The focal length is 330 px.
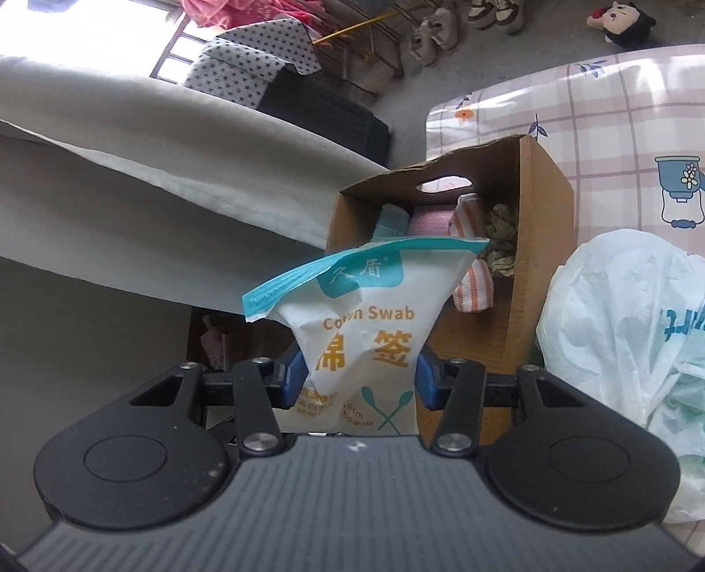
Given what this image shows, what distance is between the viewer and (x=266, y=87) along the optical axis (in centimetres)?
93.4

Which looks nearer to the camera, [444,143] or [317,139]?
[444,143]

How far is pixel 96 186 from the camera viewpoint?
1.941 ft

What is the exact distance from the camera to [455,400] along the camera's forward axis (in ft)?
0.24

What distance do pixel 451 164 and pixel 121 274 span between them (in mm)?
765

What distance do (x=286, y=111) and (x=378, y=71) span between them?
0.68 metres

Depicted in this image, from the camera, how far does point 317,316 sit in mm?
113

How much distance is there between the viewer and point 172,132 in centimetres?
67.8

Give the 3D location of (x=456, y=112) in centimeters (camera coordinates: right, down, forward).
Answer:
(16.2, -25.9, 47.8)

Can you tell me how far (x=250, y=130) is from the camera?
775mm

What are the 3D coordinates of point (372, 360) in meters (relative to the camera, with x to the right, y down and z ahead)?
(0.005, 0.031, 0.111)

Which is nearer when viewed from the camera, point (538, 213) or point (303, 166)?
point (538, 213)

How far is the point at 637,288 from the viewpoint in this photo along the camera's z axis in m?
0.15

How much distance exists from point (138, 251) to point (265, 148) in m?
0.43

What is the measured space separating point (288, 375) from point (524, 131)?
0.41 metres

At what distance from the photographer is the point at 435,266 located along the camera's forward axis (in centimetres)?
11.3

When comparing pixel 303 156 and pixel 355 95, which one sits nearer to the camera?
pixel 303 156

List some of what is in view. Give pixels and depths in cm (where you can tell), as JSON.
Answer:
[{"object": "cardboard box", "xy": [542, 193], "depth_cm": 24.1}, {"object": "white cotton swab bag", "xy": [365, 330], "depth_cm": 11.1}, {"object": "plush toy", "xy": [621, 22]}, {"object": "crumpled white plastic bag", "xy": [625, 334], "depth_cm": 14.8}, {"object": "checked tablecloth", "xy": [617, 115], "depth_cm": 24.4}]
